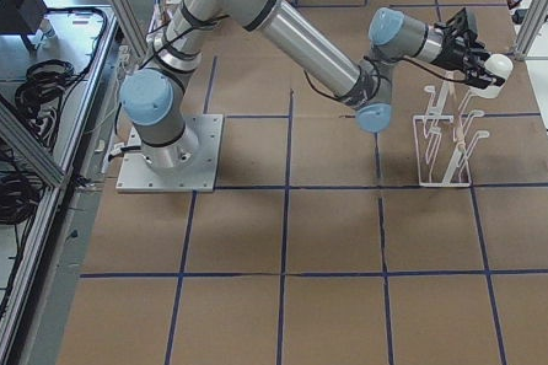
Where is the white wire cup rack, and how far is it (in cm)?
(442, 161), 120.7 cm
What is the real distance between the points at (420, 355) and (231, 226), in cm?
53.8
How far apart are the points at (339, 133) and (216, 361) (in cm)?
67.0
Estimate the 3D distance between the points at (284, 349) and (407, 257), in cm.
35.5
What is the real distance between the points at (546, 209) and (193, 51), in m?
0.941
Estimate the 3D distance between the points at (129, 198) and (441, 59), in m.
0.836
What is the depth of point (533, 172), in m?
1.192
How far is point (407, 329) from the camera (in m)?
0.998
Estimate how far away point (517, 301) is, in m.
1.023
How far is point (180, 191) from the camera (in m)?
1.178
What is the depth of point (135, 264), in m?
1.073
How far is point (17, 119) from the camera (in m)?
1.690
